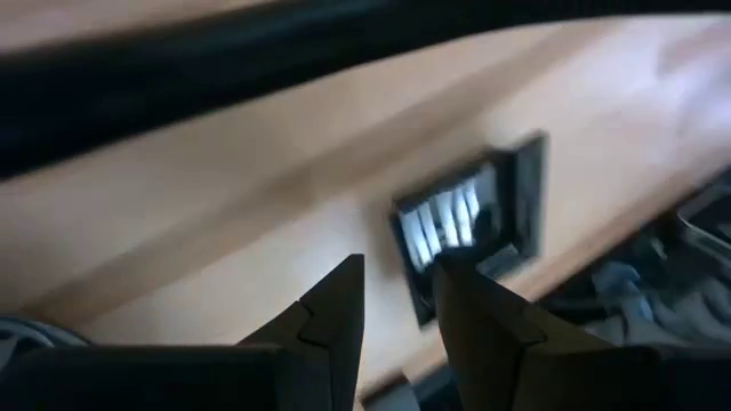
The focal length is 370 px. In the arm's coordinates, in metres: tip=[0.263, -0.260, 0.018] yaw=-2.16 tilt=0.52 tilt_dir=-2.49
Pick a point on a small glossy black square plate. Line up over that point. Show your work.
Small glossy black square plate: at (474, 217)
Spot straight below the gripper: (359, 230)
Gap right in the image ≈ 0.045 m
Gap up in the image ≈ -0.002 m
Image right, in the arm's axes = (cos(yaw), sin(yaw)) = (cos(-2.16), sin(-2.16)) = (-0.556, -0.831)
Image up, in the arm's axes = (-sin(yaw), cos(yaw)) = (0.831, -0.556)
Move = gap right · image right + gap up · image up = 0.045 · (-0.556, -0.831) + (-0.002) · (0.831, -0.556) = (-0.027, -0.036) m
Goal = tip + move = (0.263, -0.260) + (-0.027, -0.036) = (0.236, -0.296) m
Length of the move = √((-0.027)² + (-0.036)²) = 0.045 m
Lined up to begin with (within 0.02 m)? 0.045 ≥ 0.02, so no
